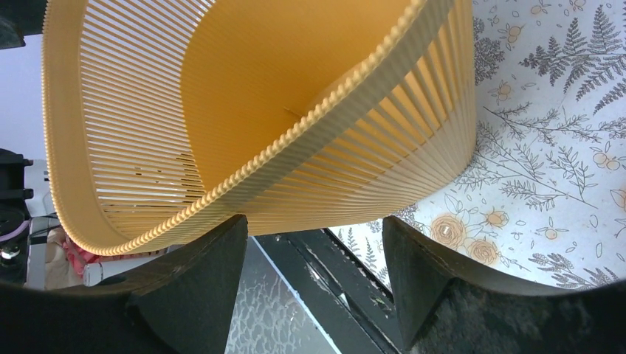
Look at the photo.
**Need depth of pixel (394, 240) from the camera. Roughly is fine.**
Around 5 inches.

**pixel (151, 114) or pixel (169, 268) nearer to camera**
Pixel (169, 268).

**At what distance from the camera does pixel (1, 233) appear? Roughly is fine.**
Around 16 inches.

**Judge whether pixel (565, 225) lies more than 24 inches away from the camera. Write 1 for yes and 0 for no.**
0

